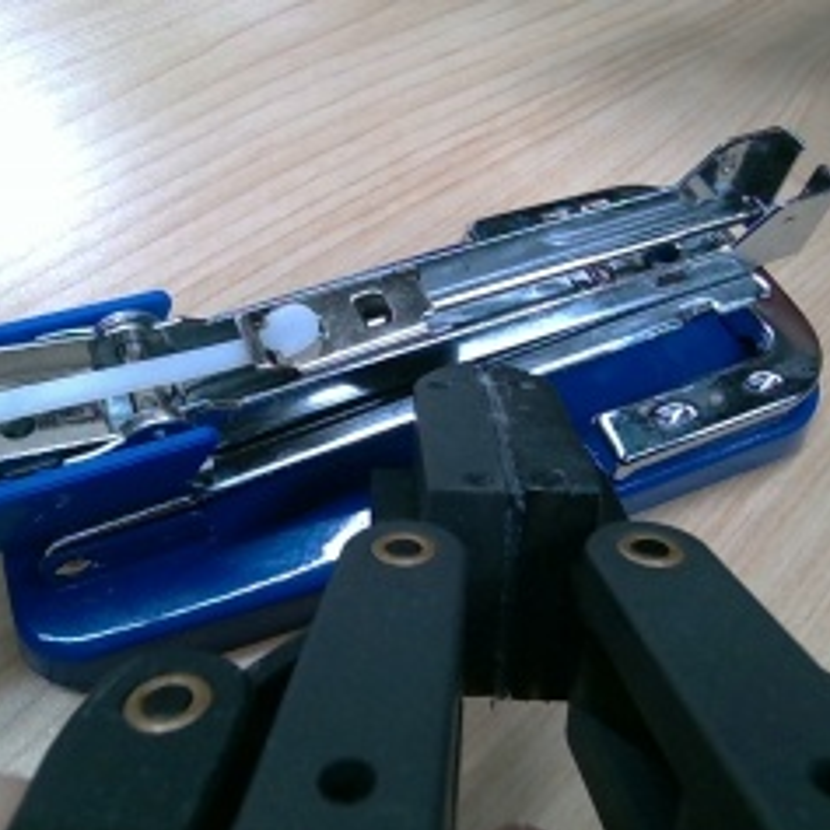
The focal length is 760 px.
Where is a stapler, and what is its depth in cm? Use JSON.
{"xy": [127, 446], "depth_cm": 8.9}
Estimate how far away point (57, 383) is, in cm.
9.2
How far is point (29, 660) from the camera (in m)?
0.10
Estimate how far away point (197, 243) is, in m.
0.15
